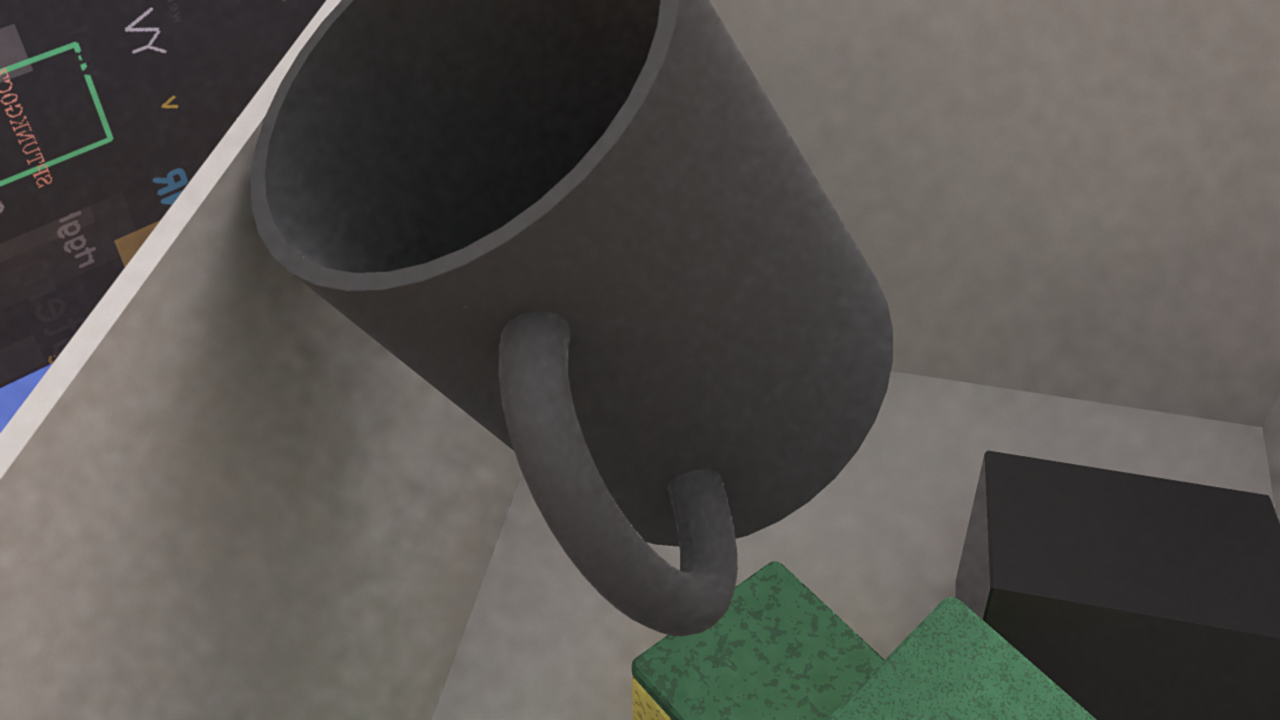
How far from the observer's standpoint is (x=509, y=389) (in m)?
0.176

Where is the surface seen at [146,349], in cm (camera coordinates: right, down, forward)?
(-7.4, -0.2, 19.1)

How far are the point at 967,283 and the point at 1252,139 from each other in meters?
0.099

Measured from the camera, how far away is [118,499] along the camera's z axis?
190mm

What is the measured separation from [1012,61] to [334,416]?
22.6cm

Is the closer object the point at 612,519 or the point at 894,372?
the point at 612,519

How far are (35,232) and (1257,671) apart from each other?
514 millimetres

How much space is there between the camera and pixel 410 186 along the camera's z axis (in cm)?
24.3

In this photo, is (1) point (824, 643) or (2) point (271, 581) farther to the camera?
(1) point (824, 643)

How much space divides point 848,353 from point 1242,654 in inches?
6.33

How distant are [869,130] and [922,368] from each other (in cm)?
10.6

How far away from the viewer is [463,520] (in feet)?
1.234

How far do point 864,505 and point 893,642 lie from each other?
0.053 metres

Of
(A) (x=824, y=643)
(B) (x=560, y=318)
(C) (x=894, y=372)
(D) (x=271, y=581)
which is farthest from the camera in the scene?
(C) (x=894, y=372)

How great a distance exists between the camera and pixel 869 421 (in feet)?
0.808

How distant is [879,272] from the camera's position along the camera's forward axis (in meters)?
0.441

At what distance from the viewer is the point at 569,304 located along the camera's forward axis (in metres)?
0.185

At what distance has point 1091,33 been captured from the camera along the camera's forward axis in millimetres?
362

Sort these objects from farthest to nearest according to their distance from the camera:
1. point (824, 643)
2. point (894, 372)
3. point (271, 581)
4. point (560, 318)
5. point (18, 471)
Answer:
point (894, 372) > point (824, 643) > point (271, 581) > point (560, 318) > point (18, 471)

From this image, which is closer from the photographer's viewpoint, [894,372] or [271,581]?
[271,581]

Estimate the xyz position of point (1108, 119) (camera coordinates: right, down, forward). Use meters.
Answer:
(0.140, -0.072, 0.380)

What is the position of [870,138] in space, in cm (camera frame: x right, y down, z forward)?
(7.3, -7.0, 40.3)

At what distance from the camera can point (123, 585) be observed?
0.195 metres
